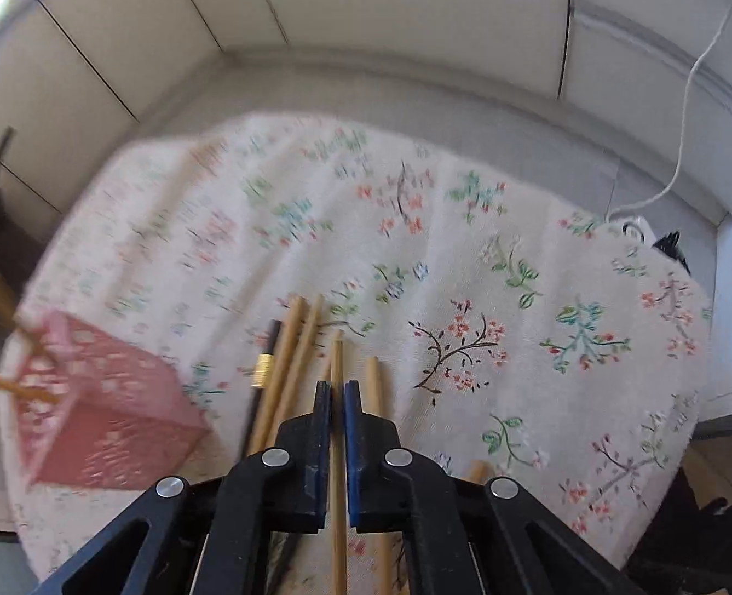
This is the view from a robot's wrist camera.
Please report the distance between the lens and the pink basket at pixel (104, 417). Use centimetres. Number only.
10.7
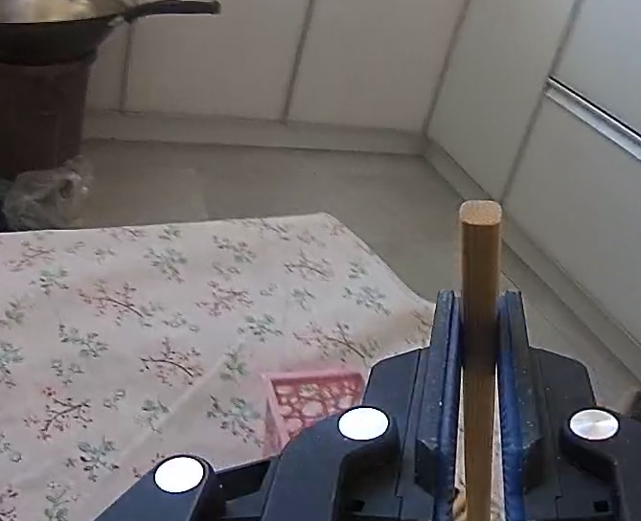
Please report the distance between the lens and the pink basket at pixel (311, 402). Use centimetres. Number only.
42.0
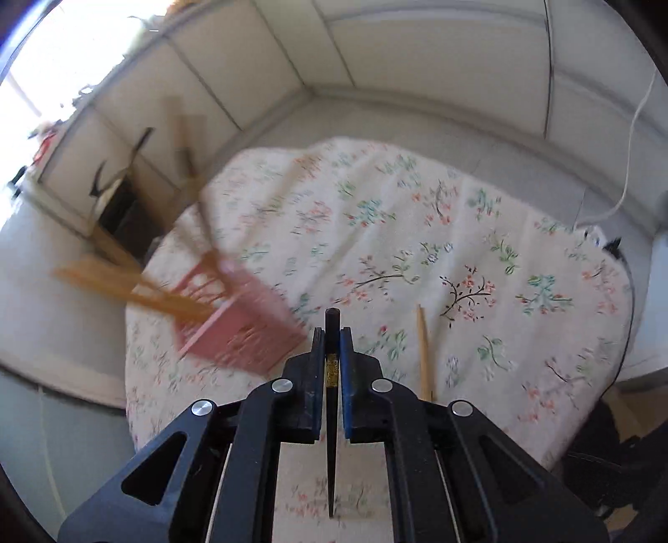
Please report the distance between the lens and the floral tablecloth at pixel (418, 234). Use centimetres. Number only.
24.1
